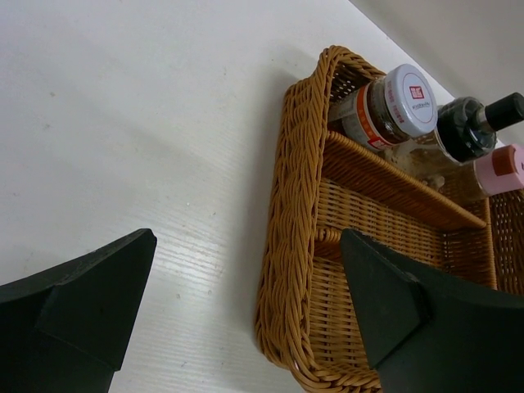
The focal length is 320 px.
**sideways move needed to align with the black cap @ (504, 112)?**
0.213m right.

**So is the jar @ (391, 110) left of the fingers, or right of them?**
Right.

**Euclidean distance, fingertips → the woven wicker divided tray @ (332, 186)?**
0.195m.

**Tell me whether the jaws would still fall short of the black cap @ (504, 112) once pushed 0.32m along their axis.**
Nope.

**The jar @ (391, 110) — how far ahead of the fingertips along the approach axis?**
0.136m.

